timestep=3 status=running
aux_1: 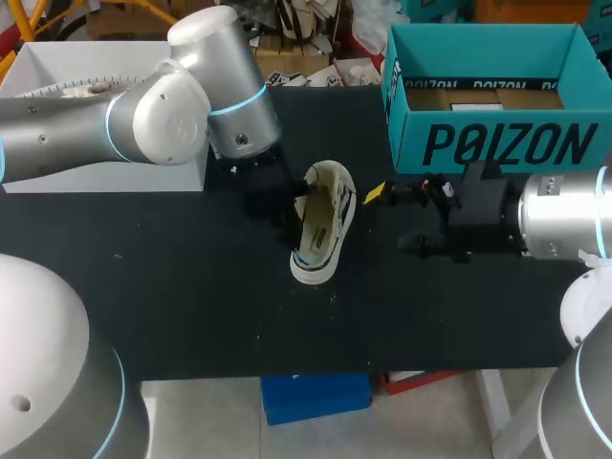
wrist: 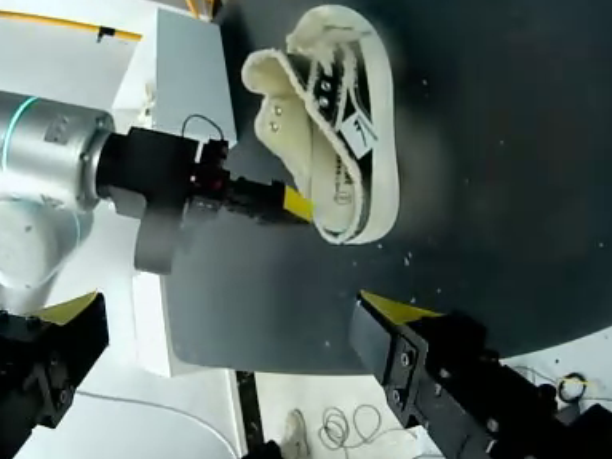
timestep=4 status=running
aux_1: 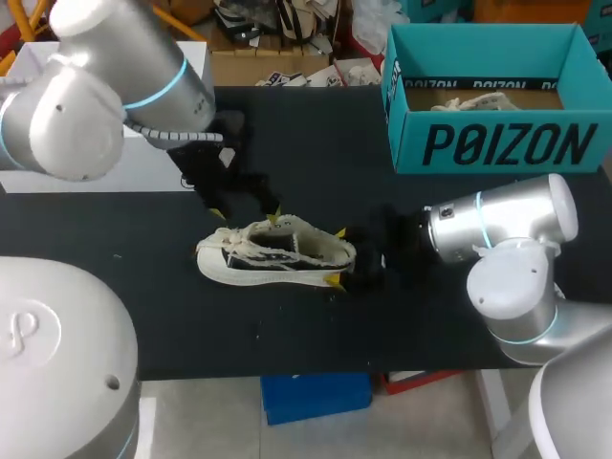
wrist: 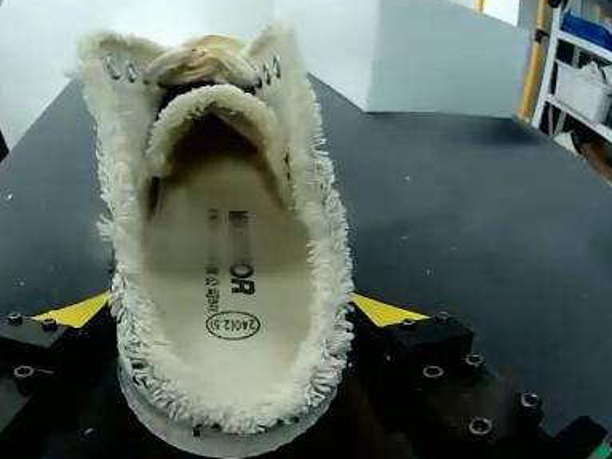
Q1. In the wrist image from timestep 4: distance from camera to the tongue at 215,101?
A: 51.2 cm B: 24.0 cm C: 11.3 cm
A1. C

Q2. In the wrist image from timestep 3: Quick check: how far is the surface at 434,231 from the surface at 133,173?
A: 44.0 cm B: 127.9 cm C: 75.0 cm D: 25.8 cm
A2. D

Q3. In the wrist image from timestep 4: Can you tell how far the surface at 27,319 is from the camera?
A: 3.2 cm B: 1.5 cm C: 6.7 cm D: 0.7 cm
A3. C

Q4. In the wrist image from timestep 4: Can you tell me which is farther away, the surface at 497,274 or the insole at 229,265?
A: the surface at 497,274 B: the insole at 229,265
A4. A

